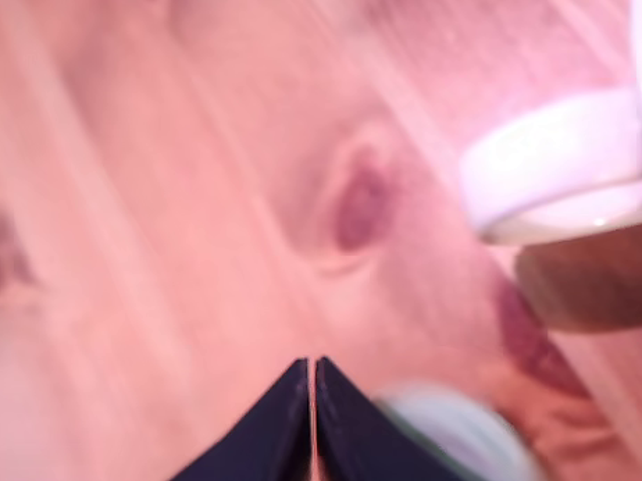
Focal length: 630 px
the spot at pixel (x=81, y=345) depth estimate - 211 millimetres
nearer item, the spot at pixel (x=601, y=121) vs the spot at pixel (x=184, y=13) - the spot at pixel (x=601, y=121)
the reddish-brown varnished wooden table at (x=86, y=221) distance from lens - 217 millimetres
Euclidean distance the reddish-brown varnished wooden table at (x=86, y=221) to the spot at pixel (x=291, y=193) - 80 millimetres
